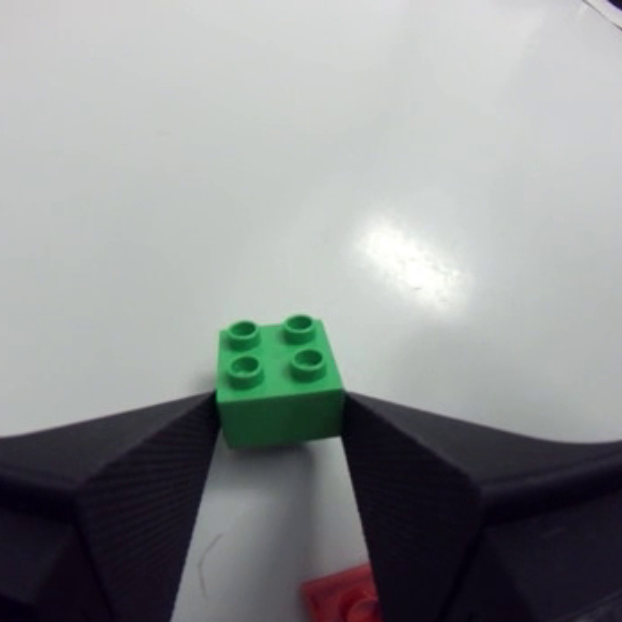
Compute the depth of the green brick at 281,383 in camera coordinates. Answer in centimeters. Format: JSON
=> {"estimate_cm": 9.8}
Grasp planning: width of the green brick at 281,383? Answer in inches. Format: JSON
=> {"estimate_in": 1.2}
